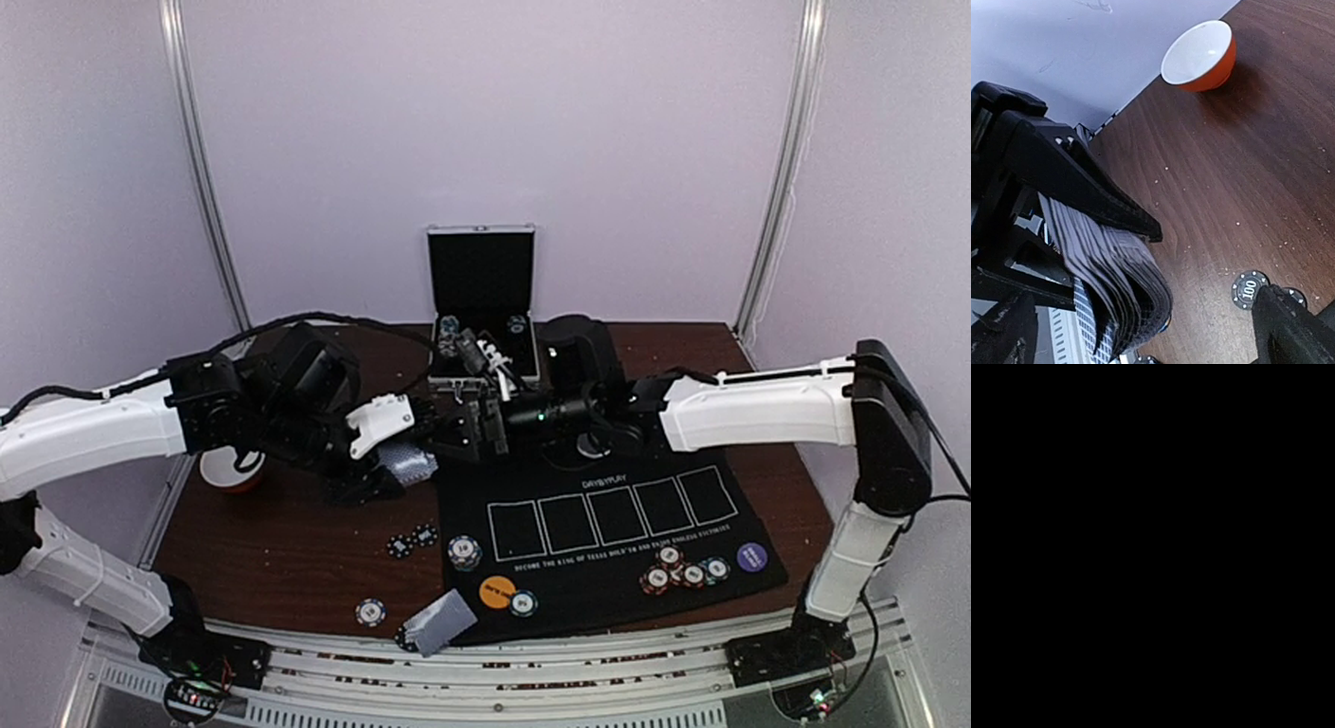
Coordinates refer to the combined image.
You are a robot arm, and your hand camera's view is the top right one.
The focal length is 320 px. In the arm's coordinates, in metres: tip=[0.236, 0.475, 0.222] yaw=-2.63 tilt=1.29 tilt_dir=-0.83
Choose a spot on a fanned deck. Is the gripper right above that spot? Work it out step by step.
Fanned deck: pixel (1117, 274)
Where the gripper would land: (1304, 340)
Gap right in the image ~ -0.011 m
Gap up in the image ~ 0.014 m
Image right, in the arm's axes = (cos(yaw), sin(yaw)) = (cos(-2.63), sin(-2.63)) = (-0.872, -0.490)
Image up, in the arm's axes = (-sin(yaw), cos(yaw)) = (0.490, -0.872)
Move = gap right * image right + gap up * image up = -0.011 * (-0.872, -0.490) + 0.014 * (0.490, -0.872) = (0.016, -0.007) m
Goal = tip + move = (0.236, 0.475) + (0.016, -0.007) = (0.252, 0.468) m
Length of the move = sqrt(0.016**2 + (-0.007)**2) = 0.017 m
Lined up (within 0.02 m)? 0.017 < 0.02, so yes
